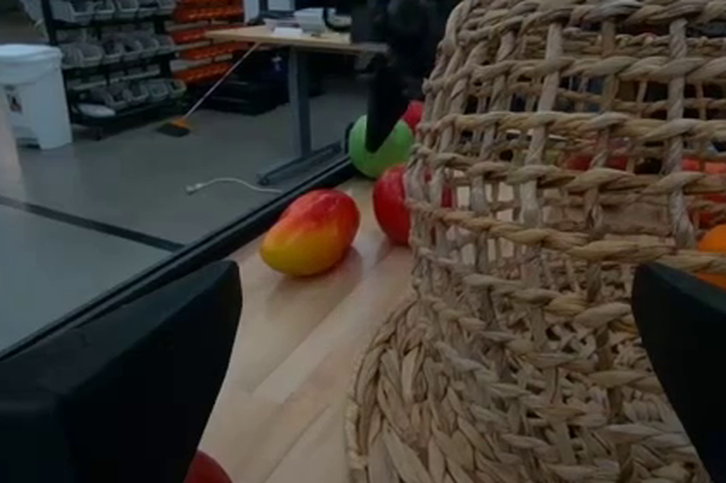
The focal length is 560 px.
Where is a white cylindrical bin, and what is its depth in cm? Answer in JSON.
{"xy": [24, 64], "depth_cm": 287.1}
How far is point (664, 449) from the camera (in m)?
0.169
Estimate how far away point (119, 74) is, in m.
3.419
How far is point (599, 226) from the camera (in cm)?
16.5
